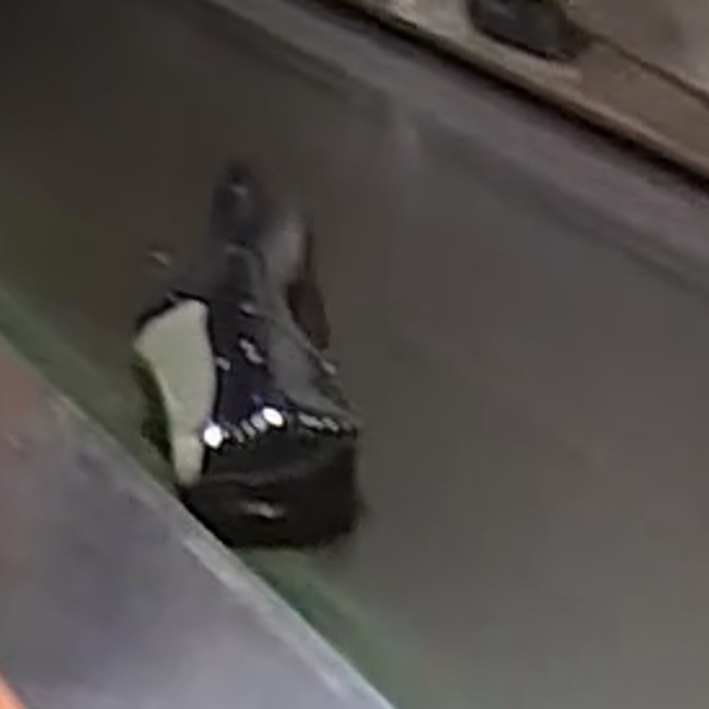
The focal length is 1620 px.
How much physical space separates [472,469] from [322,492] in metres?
0.120

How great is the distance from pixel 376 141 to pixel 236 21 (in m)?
0.227

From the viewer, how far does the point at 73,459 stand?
0.823 meters

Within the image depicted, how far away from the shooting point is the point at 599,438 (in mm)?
887

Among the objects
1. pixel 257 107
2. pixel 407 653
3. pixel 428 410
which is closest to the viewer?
pixel 407 653

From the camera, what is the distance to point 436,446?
89.5cm

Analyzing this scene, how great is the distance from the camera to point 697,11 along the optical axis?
3.991 ft

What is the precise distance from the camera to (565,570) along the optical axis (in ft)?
2.625

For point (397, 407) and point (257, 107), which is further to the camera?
point (257, 107)

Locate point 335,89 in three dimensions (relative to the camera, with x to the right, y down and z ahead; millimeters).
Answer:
(-15, -201, 1236)

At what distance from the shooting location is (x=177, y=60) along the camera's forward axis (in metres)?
1.352

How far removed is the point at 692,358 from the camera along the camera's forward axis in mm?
967

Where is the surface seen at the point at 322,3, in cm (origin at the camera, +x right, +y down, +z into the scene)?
(-2.7, -29.1, 136.0)

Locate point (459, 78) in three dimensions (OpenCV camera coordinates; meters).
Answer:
(0.081, -0.213, 1.265)

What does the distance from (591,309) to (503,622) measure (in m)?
0.319

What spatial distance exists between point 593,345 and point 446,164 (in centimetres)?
21.5

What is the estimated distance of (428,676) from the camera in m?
0.745

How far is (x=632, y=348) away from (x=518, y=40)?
33.8 cm

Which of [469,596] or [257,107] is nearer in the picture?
[469,596]

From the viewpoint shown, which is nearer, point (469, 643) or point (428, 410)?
point (469, 643)

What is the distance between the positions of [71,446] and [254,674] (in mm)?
200

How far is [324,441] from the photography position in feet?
2.611

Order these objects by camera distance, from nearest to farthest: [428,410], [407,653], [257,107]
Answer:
[407,653] < [428,410] < [257,107]
